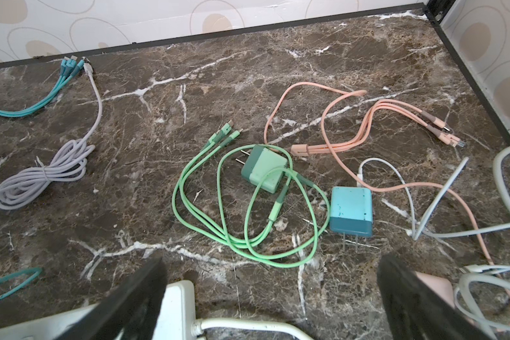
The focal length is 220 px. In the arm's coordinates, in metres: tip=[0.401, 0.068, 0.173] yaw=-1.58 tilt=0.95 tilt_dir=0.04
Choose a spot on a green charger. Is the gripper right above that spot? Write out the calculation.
Green charger: pixel (264, 170)
Spot straight below the gripper: (280, 266)
Error right in the image ≈ -0.016 m
Error up in the image ≈ 0.093 m
Image right, in the arm's axes = (cos(yaw), sin(yaw)) = (cos(-1.58), sin(-1.58)) = (-0.009, -1.000)
Image up, in the arm's axes = (-sin(yaw), cos(yaw)) = (1.000, -0.009)
Move = error right * image right + error up * image up = -0.016 * (-0.009, -1.000) + 0.093 * (1.000, -0.009) = (0.093, 0.015) m
New position = tip + move = (0.401, 0.068) + (0.093, 0.015) = (0.494, 0.083) m
Distance to move = sqrt(0.093^2 + 0.015^2) = 0.094 m
Lined up (within 0.02 m)? 0.094 >= 0.02, so no
